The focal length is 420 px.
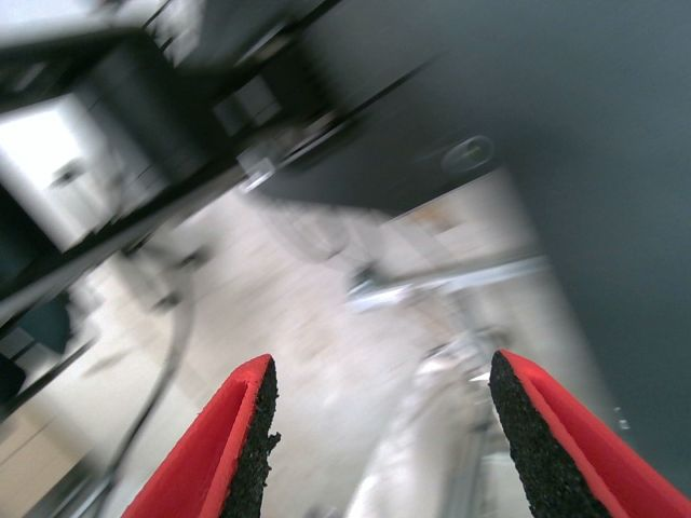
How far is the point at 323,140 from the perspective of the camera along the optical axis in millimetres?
821

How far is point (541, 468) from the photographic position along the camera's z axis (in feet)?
0.24

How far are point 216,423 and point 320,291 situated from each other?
1432 mm

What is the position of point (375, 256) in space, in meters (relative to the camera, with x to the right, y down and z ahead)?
(0.083, -0.030, 1.322)

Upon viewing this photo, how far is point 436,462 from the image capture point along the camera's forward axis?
986 millimetres

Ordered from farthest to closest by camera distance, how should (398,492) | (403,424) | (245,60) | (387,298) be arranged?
1. (387,298)
2. (403,424)
3. (398,492)
4. (245,60)

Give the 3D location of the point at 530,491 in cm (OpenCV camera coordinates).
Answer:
(3.4, 4.3, 7.8)

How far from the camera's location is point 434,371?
4.191 ft

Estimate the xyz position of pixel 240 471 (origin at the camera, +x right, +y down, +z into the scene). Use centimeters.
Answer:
(-1.7, 3.2, 6.5)

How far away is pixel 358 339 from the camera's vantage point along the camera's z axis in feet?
5.08

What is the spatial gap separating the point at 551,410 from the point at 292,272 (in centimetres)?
145.9

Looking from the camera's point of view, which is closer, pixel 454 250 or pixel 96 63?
pixel 96 63

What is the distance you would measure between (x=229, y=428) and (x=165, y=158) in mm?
367

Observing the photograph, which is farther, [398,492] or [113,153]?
[398,492]

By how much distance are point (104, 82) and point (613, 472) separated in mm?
438

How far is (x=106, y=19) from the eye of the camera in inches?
14.08

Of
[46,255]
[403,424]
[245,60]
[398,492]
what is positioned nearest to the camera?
[46,255]

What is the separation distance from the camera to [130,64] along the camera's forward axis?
36.5cm

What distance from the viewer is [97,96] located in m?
0.37

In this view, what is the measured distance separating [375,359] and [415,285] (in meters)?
0.51

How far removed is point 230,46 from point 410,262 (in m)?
0.76

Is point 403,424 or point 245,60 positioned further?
point 403,424

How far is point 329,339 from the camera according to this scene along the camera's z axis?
161.5cm
